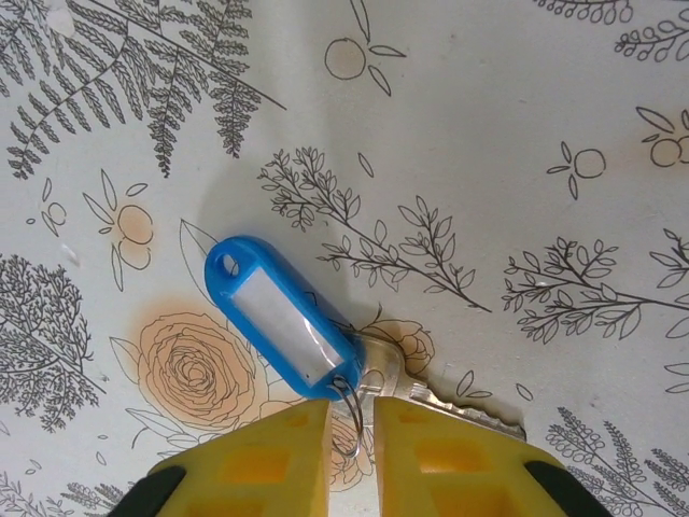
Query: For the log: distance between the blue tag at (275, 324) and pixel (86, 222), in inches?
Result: About 2.3in apart.
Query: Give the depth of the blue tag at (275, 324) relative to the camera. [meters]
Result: 0.104m or so.
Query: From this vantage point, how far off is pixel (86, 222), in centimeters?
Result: Its depth is about 11.1cm.
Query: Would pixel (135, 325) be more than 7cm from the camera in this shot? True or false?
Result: True.
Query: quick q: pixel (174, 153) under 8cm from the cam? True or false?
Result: False.
